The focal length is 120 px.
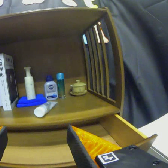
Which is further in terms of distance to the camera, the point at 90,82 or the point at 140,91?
the point at 140,91

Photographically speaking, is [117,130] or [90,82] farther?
[90,82]

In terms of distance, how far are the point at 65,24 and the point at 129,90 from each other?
0.967 m

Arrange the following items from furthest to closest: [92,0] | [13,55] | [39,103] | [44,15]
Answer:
[92,0] → [13,55] → [39,103] → [44,15]

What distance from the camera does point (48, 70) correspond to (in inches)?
26.06

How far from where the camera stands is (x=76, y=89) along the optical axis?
62.0 centimetres

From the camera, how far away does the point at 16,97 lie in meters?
0.526

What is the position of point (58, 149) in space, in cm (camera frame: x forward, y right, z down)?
(34.2, -6.1, 24.4)

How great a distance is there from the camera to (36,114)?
366 millimetres

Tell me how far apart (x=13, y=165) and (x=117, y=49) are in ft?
1.665

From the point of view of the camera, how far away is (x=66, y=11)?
341 mm

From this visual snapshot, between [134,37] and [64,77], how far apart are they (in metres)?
0.982

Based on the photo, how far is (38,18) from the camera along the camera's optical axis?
13.59 inches

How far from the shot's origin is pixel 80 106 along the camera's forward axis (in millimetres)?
470

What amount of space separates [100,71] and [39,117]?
328 mm

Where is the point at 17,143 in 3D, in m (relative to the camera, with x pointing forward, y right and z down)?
(0.339, -0.211, 0.251)

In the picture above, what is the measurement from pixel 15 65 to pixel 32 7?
0.991 m

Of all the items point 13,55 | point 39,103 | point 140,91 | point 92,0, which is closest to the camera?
point 39,103

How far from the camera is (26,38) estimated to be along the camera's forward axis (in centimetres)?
55.9

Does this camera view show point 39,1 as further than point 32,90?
Yes

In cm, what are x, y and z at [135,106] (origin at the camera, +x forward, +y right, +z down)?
(110.7, 52.4, 24.5)

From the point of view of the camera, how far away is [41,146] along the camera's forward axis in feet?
1.145

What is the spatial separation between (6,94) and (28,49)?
1.115ft
